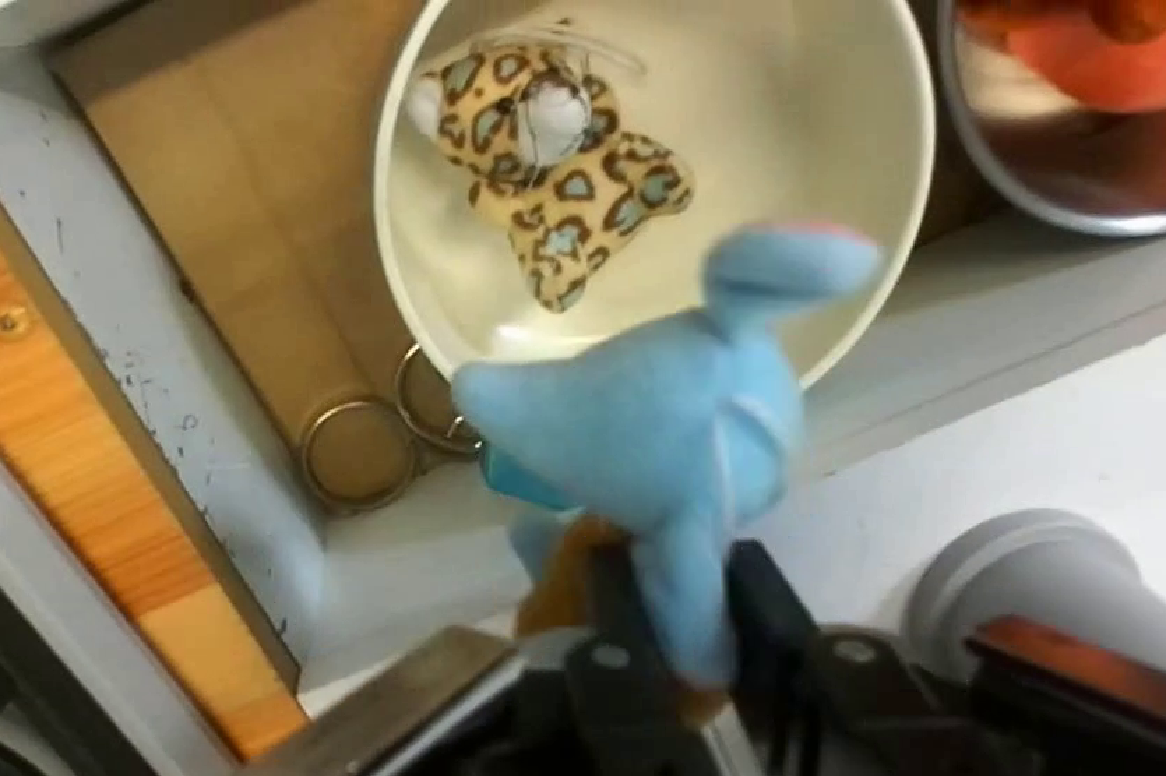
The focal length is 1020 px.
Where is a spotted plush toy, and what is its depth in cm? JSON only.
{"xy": [510, 106], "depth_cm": 25.9}
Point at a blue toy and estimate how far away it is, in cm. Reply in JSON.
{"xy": [647, 427], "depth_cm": 15.3}
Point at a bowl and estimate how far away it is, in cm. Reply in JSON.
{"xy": [771, 85], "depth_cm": 24.5}
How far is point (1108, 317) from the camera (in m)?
0.23
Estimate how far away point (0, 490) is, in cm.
19.9
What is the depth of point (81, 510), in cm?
20.9
